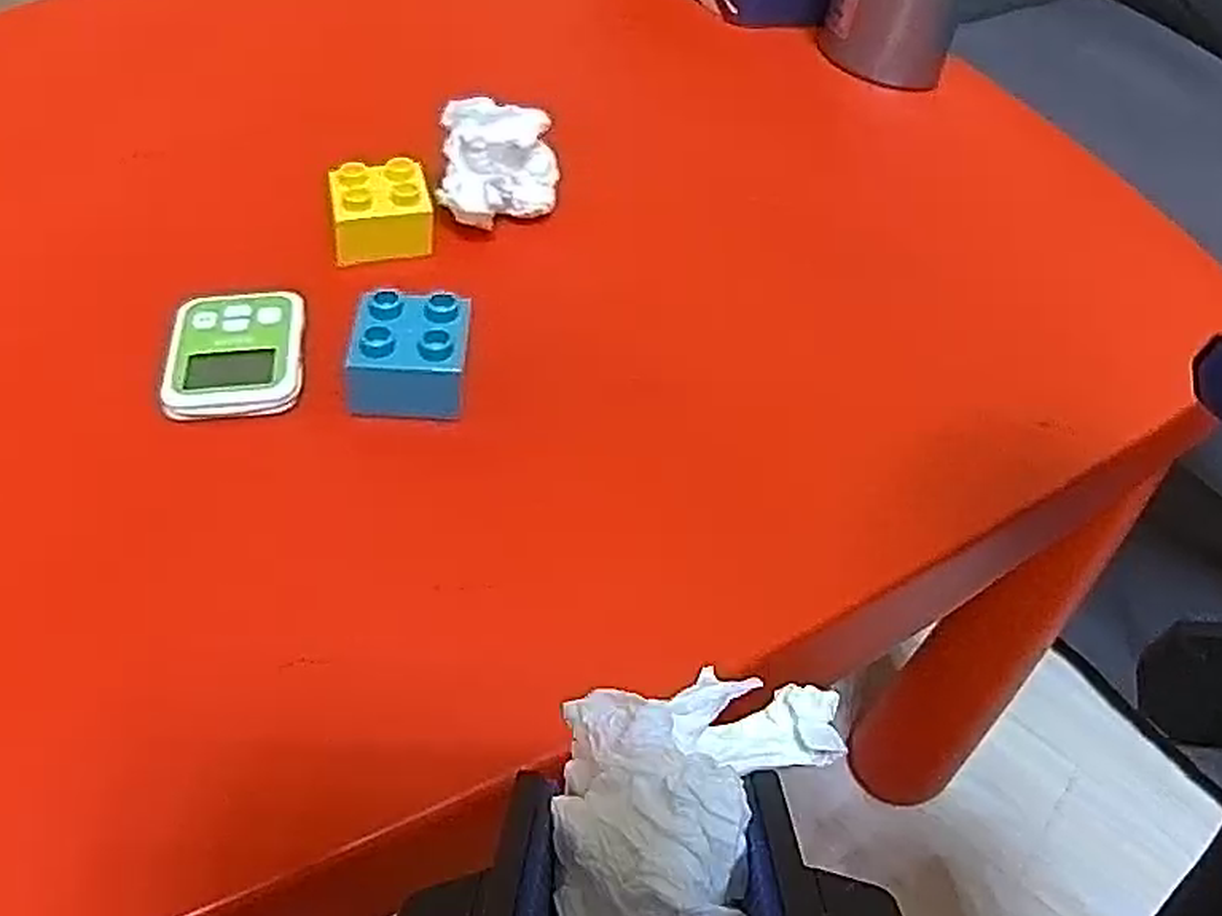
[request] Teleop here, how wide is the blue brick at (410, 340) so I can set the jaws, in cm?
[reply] Around 3.2 centimeters across.
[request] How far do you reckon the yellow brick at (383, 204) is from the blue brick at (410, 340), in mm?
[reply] Around 68 millimeters, point to point.
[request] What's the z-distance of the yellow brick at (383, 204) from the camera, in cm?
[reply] Looks like 28.7 centimeters.
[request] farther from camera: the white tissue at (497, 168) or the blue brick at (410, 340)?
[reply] The white tissue is further away.
